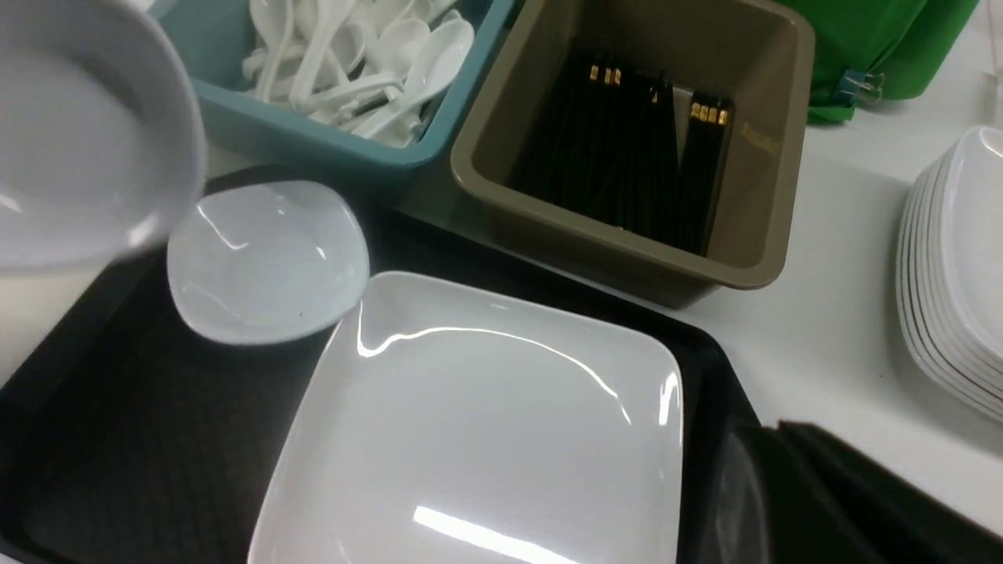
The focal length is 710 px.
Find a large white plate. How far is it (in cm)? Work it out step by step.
Pixel: (482, 449)
Endpoints: (295, 418), (682, 418)
Apparent size = 682 - 295 = 387 px
Actual size: about 24.8 cm
Depth = focal length * actual size / apparent size = 710 * 24.8 / 387 = 45.5 cm
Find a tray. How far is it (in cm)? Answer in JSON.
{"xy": [147, 412], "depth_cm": 43.6}
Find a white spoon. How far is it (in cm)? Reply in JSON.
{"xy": [440, 57], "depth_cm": 57.0}
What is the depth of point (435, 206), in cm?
55.7
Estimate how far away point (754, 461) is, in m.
0.101
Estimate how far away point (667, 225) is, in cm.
56.5
